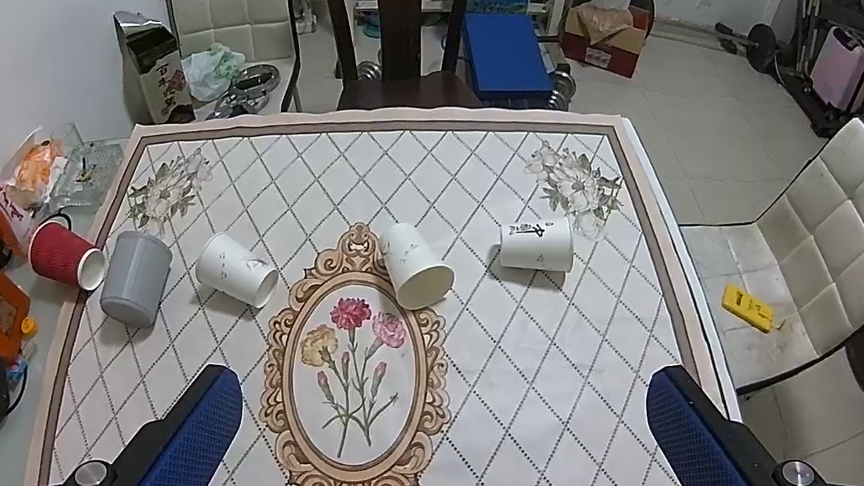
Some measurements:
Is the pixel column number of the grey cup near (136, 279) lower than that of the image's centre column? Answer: yes
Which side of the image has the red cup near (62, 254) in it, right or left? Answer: left
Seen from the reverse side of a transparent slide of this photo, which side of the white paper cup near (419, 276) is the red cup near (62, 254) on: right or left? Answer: right
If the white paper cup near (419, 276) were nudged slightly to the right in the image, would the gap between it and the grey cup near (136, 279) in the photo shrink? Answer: no
